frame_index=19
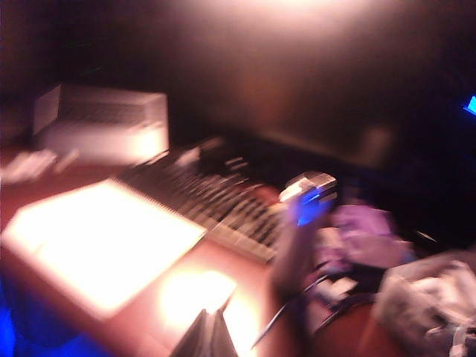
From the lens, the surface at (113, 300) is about fifty-one centimetres away.
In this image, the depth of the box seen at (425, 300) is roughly forty-seven centimetres.
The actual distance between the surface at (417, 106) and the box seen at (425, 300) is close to forty-three centimetres.
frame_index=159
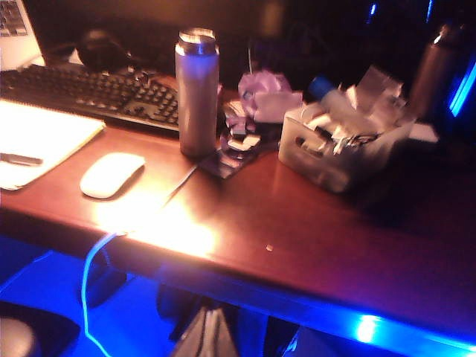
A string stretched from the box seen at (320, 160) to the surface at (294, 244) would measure sixteen centimetres.
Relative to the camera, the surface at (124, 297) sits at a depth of one hundred twenty-five centimetres.
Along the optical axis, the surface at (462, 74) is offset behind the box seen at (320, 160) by twenty-four centimetres.
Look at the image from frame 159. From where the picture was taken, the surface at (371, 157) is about fifty-five centimetres away.
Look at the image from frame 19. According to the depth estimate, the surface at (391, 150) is seventy-seven centimetres from the camera.
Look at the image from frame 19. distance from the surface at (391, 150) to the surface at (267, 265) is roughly thirty-nine centimetres
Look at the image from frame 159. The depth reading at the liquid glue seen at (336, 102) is sixty centimetres.
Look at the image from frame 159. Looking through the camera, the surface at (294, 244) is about forty-five centimetres away.
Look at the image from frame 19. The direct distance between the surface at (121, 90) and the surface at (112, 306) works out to seventy centimetres.
